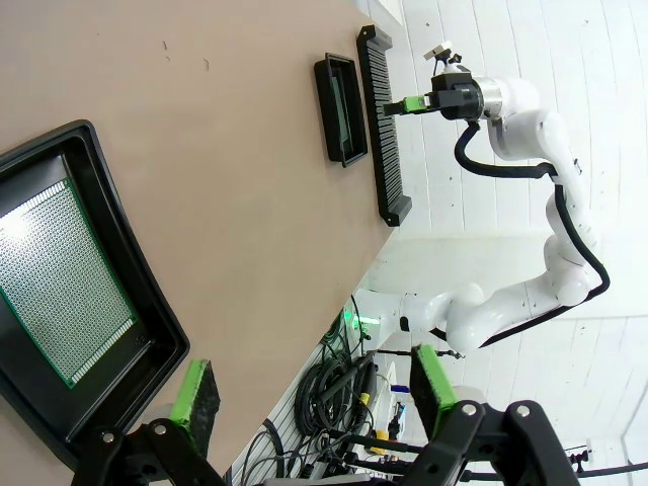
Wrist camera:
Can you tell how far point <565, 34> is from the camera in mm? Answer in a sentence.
From where the picture was taken, point <565, 34> is about 1417 millimeters away.
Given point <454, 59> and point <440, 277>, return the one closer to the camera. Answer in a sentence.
Of point <454, 59> and point <440, 277>, the camera is closer to point <454, 59>.
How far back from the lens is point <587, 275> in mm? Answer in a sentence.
From the viewpoint of this photo, point <587, 275> is 667 millimeters away.
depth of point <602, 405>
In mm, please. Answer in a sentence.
The camera sees point <602, 405> at a depth of 2040 millimeters.
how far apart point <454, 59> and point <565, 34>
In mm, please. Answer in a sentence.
Measured in 3D, the distance from point <454, 59> to point <565, 34> is 1580 millimeters.
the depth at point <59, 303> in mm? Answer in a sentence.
Along the camera's viewing axis, point <59, 303> is 191 millimeters out.
